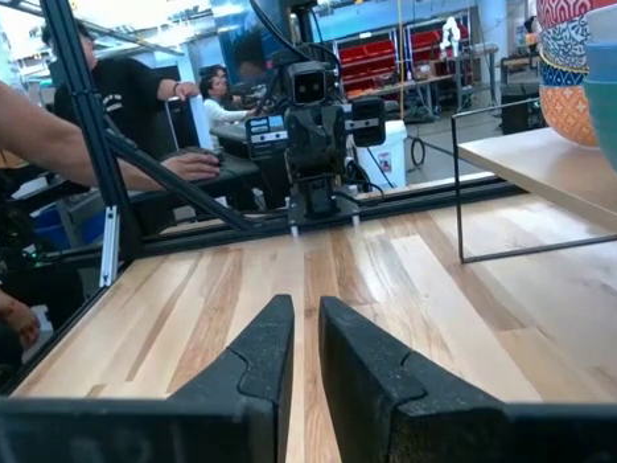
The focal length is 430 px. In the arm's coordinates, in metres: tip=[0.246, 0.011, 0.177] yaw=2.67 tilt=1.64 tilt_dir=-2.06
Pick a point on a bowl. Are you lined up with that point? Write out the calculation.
Bowl: pixel (562, 99)
Spot straight below the gripper: below the image
Error right in the image ≈ 0.233 m
Error up in the image ≈ 0.261 m
Image right, in the arm's axes = (cos(yaw), sin(yaw)) = (cos(2.67), sin(2.67)) = (-0.891, 0.454)
Image up, in the arm's axes = (-sin(yaw), cos(yaw)) = (-0.454, -0.891)
Move = error right × image right + error up × image up = 0.233 × (-0.891, 0.454) + 0.261 × (-0.454, -0.891) = (-0.326, -0.127) m
New position = tip + move = (0.246, 0.011) + (-0.326, -0.127) = (-0.080, -0.116) m
Length of the move = √((-0.326)² + (-0.127)²) = 0.350 m
Lined up (within 0.02 m)? 0.350 ≥ 0.02, so no
